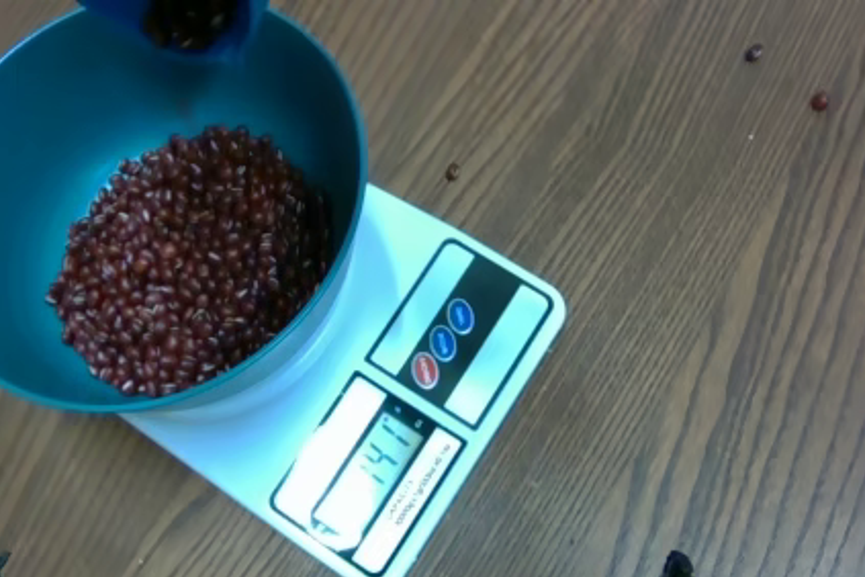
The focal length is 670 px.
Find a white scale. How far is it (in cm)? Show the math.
Position in the image: (342, 447)
Opposite edges: (254, 512), (452, 229)
Span in pixels = √((452 − 254)² + (512 − 229)²) = 345 px
Actual span ≈ 15.0 cm
Distance from the camera = focal length × actual span / span in pixels = 670 × 15.0 / 345 = 29.1 cm
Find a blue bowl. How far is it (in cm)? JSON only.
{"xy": [82, 101], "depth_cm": 28.3}
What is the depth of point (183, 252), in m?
0.270
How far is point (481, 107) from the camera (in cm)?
33.6
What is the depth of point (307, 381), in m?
0.286
